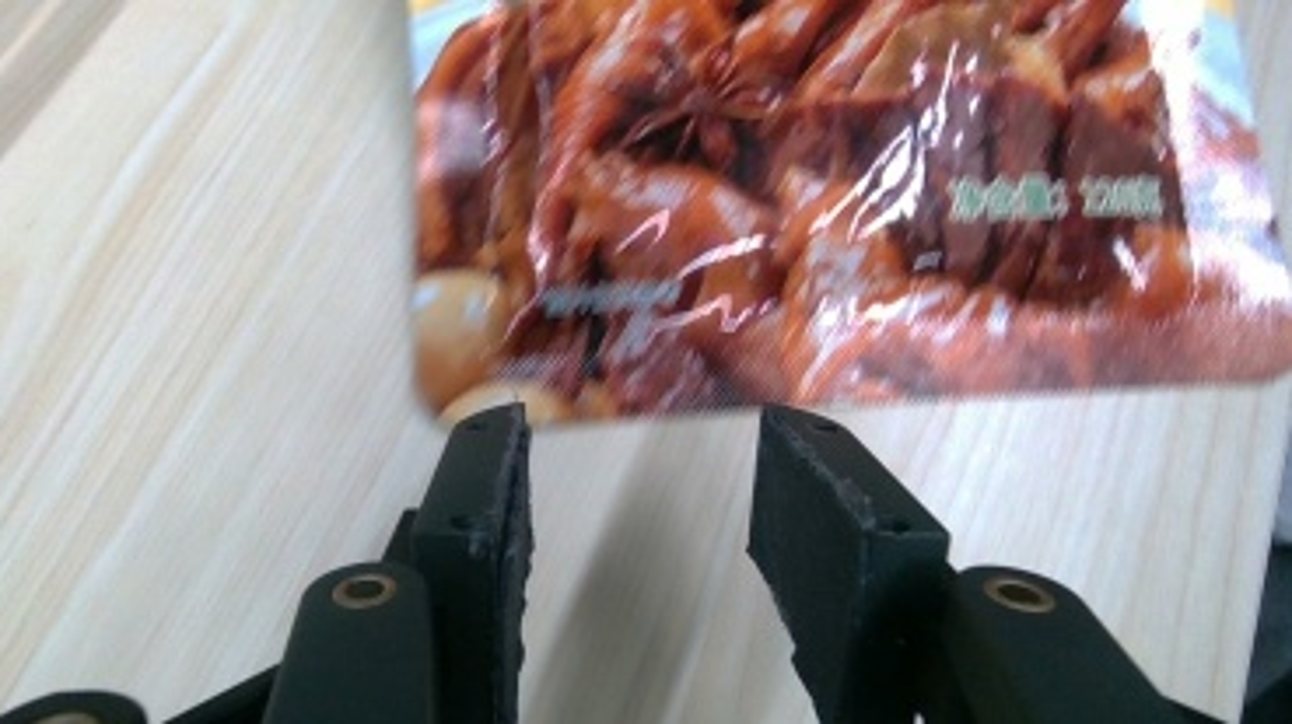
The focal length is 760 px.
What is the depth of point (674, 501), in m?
0.136
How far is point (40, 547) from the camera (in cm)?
13.8
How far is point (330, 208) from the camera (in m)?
0.155
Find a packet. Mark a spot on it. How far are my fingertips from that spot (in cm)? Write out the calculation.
Where the fingertips would meet: pixel (642, 470), depth ≈ 11.4 cm
Packet: pixel (807, 201), depth ≈ 14.1 cm
Forward = object depth - fingertip depth = 14.1 - 11.4 = 2.7 cm
Right of the fingertips ≈ 3.3 cm
Down from the fingertips ≈ -4.8 cm
Straight-line distance = sqrt(forward^2 + right^2 + down^2) = sqrt(2.7^2 + 3.3^2 + (-4.8)^2) = 6.4 cm
